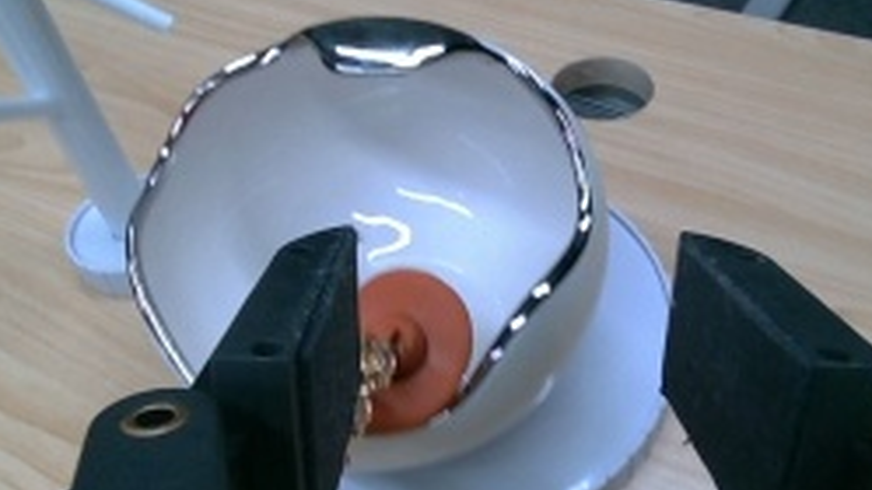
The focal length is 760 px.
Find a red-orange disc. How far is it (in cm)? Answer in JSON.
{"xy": [411, 309], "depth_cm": 19.0}
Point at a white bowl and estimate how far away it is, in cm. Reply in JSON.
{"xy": [379, 127], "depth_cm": 26.5}
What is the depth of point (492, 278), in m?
0.25
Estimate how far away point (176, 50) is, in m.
0.43
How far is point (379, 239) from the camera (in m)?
0.27
